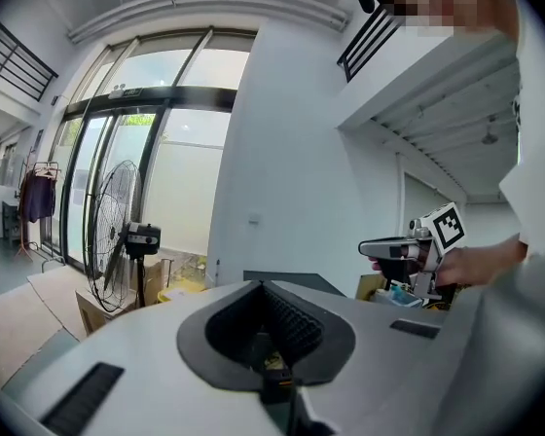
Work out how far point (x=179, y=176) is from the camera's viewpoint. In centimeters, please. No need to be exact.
Roughly 140 centimeters from the viewpoint.
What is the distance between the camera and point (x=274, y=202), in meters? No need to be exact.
Roughly 1.31 meters.
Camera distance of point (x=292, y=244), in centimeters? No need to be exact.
It's roughly 135 centimeters from the lens.
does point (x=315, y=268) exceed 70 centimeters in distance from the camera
yes
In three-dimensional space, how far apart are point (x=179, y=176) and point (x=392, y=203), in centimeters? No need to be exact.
The distance is about 265 centimeters.
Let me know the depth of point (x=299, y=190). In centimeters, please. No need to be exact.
Maybe 136 centimeters.
